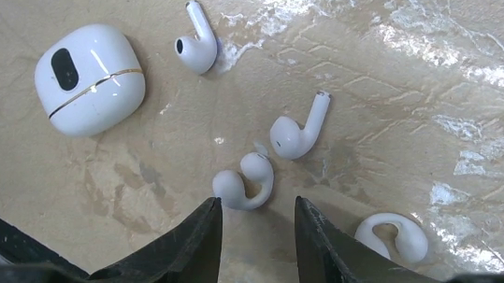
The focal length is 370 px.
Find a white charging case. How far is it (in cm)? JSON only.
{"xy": [90, 81], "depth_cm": 16.0}
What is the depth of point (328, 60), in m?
0.15
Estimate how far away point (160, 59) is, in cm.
17.4
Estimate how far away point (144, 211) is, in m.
0.19
